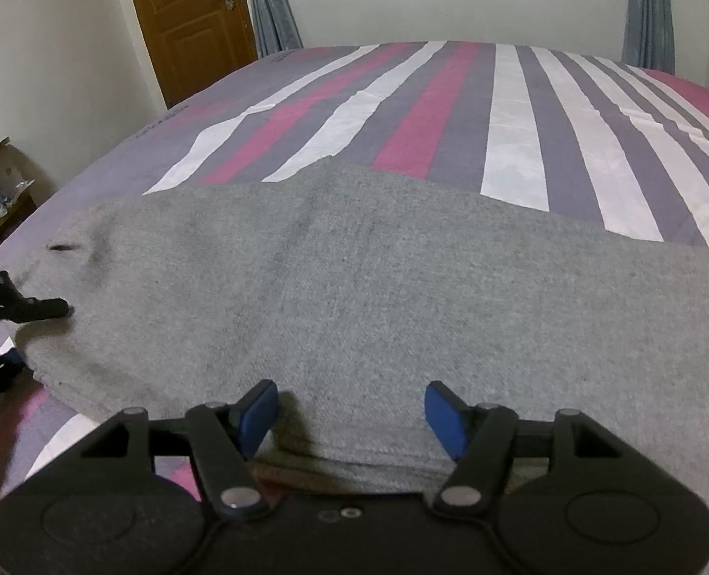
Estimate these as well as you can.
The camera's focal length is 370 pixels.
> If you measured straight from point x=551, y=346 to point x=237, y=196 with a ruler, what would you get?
27 cm
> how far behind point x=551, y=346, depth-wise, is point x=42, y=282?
10 cm
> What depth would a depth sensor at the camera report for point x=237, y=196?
31 cm
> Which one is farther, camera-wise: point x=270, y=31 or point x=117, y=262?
point x=270, y=31
